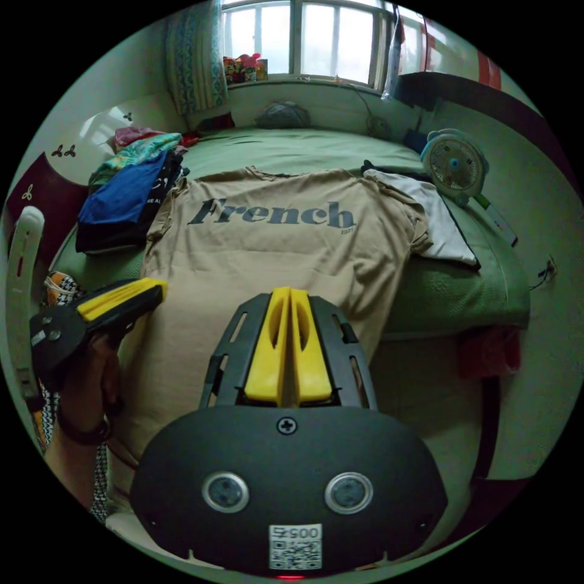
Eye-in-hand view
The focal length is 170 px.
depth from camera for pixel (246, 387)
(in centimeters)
6.1 cm
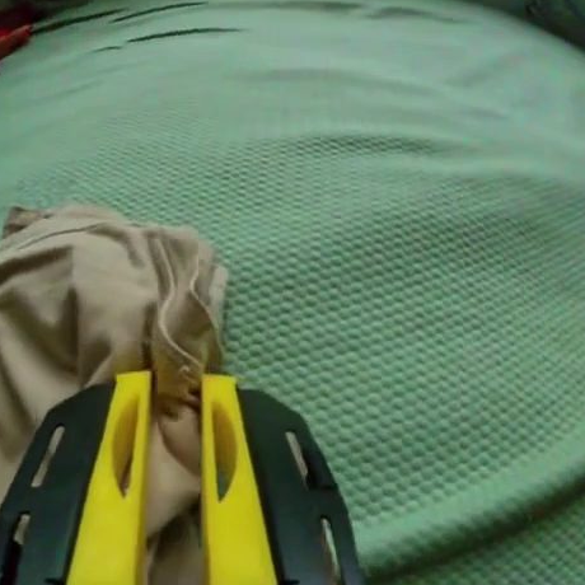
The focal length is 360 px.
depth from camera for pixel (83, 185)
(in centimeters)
26.1 cm
